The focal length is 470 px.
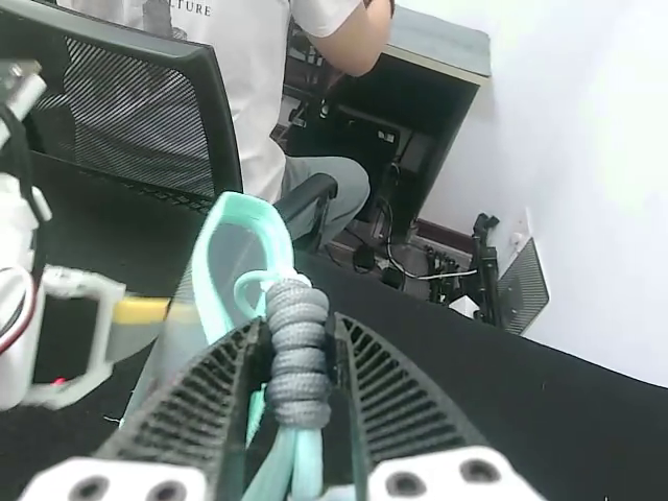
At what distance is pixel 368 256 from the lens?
50.45 inches

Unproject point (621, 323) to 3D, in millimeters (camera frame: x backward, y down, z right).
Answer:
(-742, 121, 457)

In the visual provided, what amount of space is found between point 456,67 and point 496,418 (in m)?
0.891

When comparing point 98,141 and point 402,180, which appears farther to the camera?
point 402,180

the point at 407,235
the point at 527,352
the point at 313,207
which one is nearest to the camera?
the point at 527,352

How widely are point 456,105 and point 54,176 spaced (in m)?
0.927

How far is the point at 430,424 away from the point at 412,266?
1.258m

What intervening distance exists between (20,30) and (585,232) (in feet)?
3.072

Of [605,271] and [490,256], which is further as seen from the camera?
[490,256]

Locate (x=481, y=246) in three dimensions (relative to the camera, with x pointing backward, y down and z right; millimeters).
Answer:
(-1315, 5, 425)

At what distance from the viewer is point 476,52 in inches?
47.13

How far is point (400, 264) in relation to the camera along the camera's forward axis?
4.246 feet

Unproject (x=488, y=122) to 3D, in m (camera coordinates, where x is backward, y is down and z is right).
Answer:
(-1.283, -0.330, 0.433)

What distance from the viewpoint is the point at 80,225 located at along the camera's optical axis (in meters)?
0.476

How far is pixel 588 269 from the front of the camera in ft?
2.856

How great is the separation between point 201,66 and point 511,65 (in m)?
0.996

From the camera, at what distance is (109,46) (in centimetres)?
44.7

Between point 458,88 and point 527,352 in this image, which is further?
point 458,88

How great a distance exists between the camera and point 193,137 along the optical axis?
53.3cm

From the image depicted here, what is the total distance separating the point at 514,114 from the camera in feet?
4.054

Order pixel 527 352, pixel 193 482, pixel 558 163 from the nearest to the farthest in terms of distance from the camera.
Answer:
1. pixel 193 482
2. pixel 527 352
3. pixel 558 163

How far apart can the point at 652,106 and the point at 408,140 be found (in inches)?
21.99

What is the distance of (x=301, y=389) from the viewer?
11.7 cm
